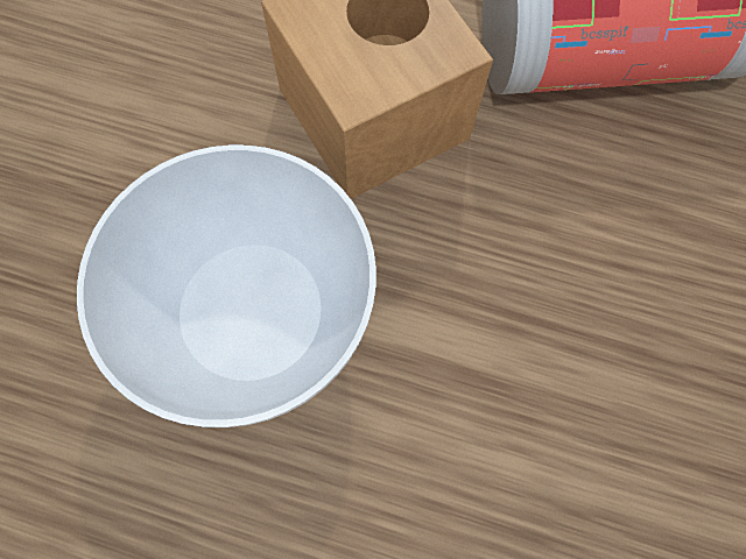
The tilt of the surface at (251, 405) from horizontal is 63 deg.
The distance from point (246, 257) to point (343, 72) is 3.6 inches.
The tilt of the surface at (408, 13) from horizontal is 90 deg.
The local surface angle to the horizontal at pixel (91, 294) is 84 deg.
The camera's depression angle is 71 deg.
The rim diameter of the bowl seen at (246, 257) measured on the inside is 4.1 inches.
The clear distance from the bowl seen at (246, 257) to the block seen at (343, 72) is 0.6 inches.
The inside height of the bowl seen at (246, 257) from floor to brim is 1.9 inches.
